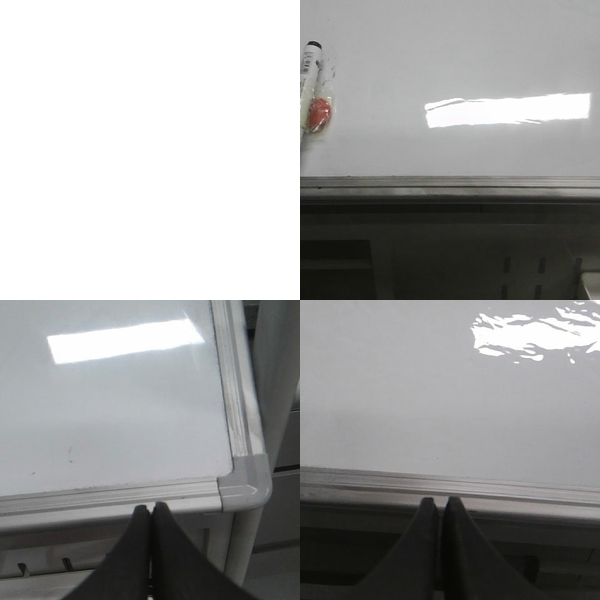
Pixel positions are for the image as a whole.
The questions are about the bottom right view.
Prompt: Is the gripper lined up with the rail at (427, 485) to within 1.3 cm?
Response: No

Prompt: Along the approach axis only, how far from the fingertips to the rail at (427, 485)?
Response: 0.065 m

